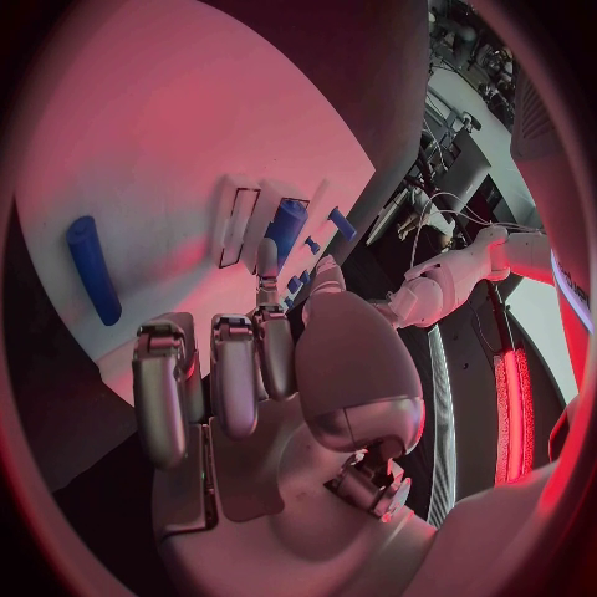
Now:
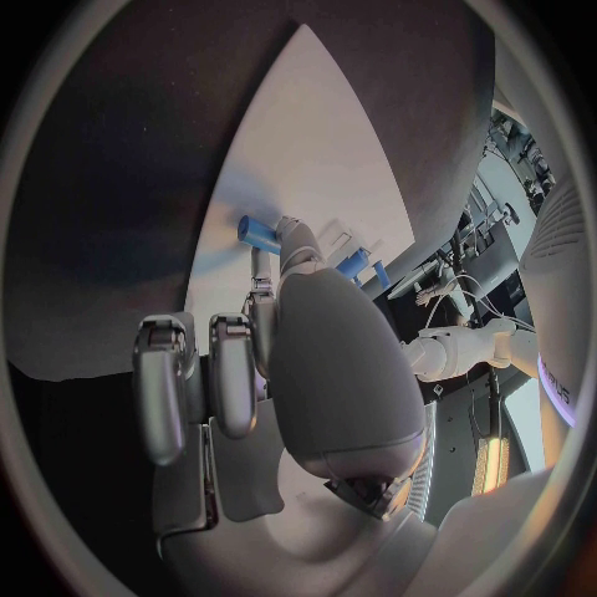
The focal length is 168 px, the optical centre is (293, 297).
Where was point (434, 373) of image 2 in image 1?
[433, 315]
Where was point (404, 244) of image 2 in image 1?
[364, 178]
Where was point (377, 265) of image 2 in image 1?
[334, 215]
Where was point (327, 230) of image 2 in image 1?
[222, 200]
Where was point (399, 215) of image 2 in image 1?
[341, 137]
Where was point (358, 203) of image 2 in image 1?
[254, 135]
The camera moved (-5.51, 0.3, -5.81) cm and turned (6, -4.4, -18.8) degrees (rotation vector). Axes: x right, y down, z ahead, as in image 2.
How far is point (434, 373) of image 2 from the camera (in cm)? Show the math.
Match in image 1: (433, 315)
Lens distortion: too large to triangulate
Depth ≈ 30.3 cm
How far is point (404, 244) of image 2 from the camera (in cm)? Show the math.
Match in image 1: (364, 178)
Lens distortion: too large to triangulate
Depth ≈ 29.5 cm
